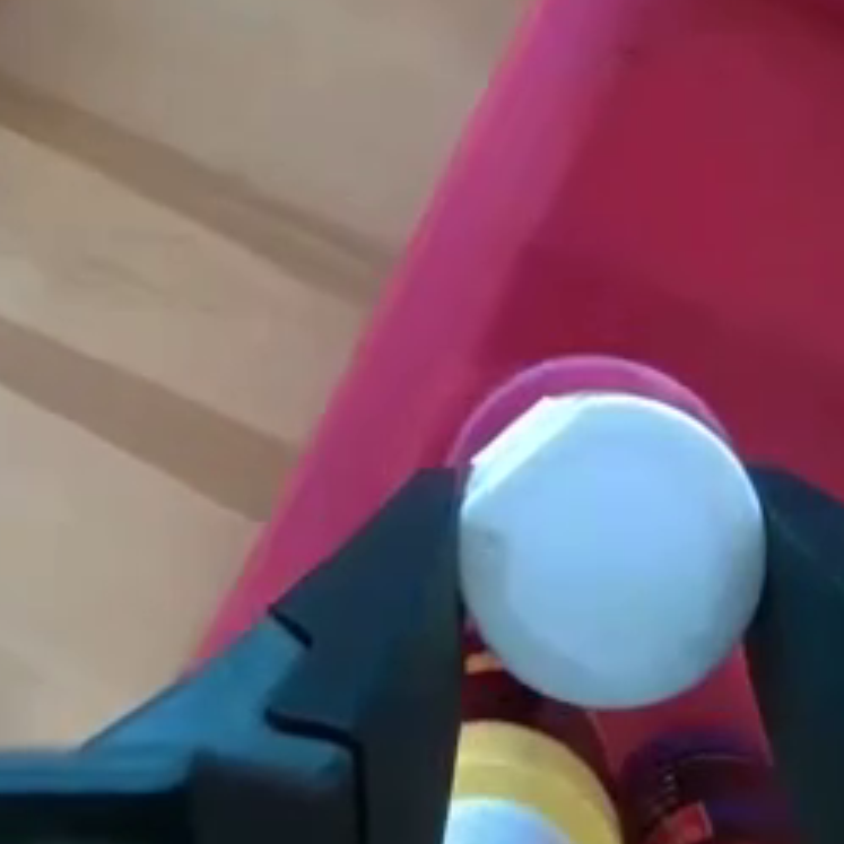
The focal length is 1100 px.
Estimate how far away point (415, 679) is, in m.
0.072
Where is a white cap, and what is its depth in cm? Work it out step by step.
Position in the image: (611, 533)
Opposite edges: (611, 394), (611, 706)
Apparent size = 706 - 394 = 312 px
Physical size ≈ 2.7 cm
Depth = focal length · physical size / apparent size = 1100 · 2.7 / 312 = 9.5 cm
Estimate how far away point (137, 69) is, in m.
0.208
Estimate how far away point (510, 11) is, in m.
0.208
